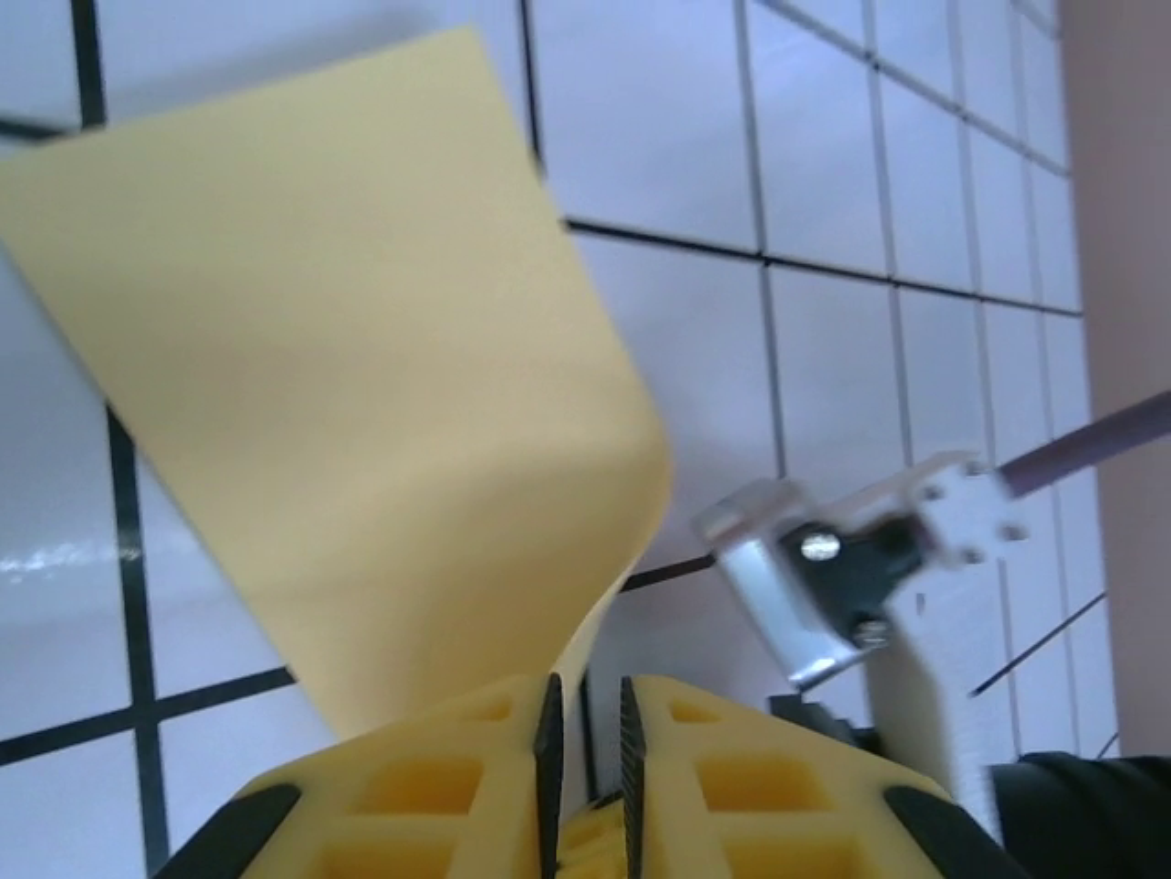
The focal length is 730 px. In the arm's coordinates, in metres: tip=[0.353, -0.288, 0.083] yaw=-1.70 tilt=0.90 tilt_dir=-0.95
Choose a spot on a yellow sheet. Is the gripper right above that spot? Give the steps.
Yellow sheet: at (315, 279)
Spot straight below the gripper: (342, 637)
Gap right in the image ≈ -0.009 m
Gap up in the image ≈ 0.075 m
Image right, in the arm's axes = (cos(yaw), sin(yaw)) = (cos(-1.70), sin(-1.70)) = (-0.129, -0.992)
Image up, in the arm's axes = (-sin(yaw), cos(yaw)) = (0.992, -0.129)
Move = gap right · image right + gap up · image up = -0.009 · (-0.129, -0.992) + 0.075 · (0.992, -0.129) = (0.076, -0.001) m
New position = tip + move = (0.353, -0.288) + (0.076, -0.001) = (0.429, -0.289) m
Length of the move = √(0.076² + (-0.001)²) = 0.076 m
Lined up (within 0.02 m)? 0.076 ≥ 0.02, so no
